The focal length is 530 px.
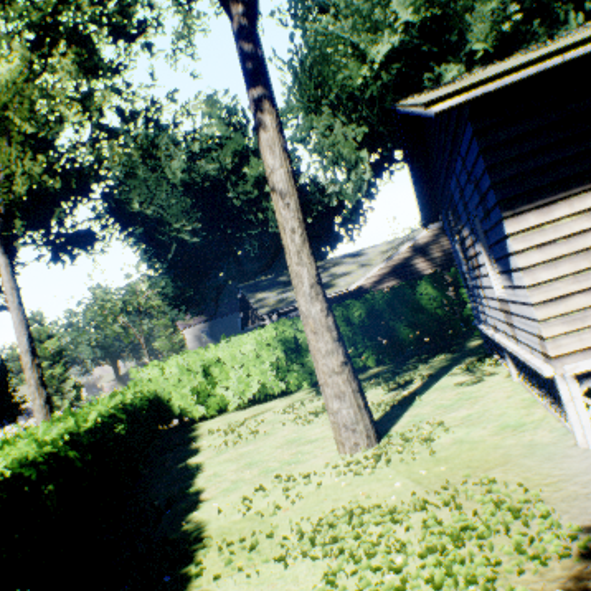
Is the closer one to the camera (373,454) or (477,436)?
(477,436)

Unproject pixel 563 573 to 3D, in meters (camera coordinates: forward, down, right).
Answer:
(4.31, 2.27, 2.18)

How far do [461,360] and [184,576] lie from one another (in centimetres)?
1218

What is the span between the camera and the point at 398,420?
37.4ft

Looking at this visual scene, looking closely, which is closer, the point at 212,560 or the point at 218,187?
the point at 212,560

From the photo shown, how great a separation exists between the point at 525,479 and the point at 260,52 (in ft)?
28.6

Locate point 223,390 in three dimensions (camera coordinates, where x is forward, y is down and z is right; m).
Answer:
(21.19, 3.84, -2.91)

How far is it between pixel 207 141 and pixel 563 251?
49.0 m

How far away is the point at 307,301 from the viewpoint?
1011 centimetres

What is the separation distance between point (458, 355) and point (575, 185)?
39.3 ft

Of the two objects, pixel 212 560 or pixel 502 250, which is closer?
pixel 212 560

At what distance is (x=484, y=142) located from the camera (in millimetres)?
6928

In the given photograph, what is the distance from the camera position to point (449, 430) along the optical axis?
9.44 meters

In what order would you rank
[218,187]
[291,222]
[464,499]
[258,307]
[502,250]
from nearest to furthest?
[464,499] → [502,250] → [291,222] → [258,307] → [218,187]

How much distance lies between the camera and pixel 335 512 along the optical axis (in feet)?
23.6

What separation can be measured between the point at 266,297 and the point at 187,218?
22.9 metres

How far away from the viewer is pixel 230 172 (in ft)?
169

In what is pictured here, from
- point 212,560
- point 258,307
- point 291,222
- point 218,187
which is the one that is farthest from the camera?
point 218,187

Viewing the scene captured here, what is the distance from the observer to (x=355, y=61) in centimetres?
2679

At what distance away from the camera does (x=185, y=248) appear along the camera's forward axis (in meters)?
54.5

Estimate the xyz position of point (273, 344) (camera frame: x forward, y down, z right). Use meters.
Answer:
(21.18, 1.97, -0.92)

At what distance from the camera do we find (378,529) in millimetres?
6239

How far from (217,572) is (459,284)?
16.6 metres
